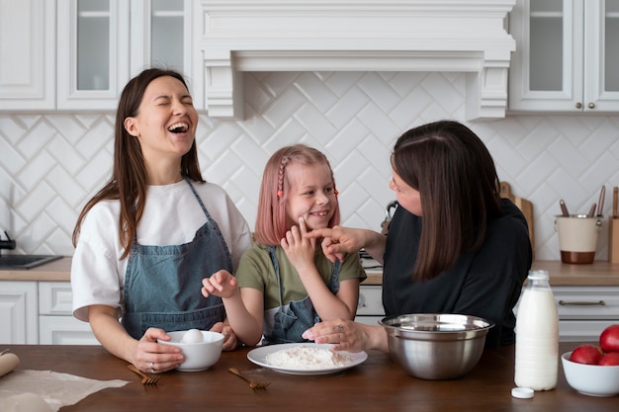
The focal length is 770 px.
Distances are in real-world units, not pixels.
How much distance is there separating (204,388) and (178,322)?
442mm

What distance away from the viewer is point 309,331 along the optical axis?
1570 millimetres

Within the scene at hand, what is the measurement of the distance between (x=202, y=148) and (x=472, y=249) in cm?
201

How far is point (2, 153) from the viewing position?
11.8 feet

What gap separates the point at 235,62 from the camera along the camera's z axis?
3.19m

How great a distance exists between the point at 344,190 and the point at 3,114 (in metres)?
1.61

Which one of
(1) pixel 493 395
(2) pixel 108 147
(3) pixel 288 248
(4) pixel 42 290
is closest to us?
(1) pixel 493 395

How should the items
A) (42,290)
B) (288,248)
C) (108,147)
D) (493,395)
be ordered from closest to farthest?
(493,395)
(288,248)
(42,290)
(108,147)

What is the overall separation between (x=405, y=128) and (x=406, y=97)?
0.15 metres

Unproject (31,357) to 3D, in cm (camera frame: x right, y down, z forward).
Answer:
(-61, 33, 169)

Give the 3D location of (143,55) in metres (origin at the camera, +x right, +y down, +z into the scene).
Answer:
(-0.70, -0.64, 3.26)

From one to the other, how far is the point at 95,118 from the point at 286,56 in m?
0.99

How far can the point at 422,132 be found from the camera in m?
1.80

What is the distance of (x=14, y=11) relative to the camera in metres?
3.28

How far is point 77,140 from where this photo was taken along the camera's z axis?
3574 mm

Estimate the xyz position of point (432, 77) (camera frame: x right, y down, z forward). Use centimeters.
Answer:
(57, -59, 354)

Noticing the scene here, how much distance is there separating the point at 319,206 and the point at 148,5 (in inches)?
67.7

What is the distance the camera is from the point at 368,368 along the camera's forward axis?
1.59m

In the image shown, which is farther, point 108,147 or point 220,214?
point 108,147

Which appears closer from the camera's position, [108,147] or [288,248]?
[288,248]

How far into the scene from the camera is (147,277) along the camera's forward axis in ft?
6.05

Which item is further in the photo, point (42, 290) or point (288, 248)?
point (42, 290)

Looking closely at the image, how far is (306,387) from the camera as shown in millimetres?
1447
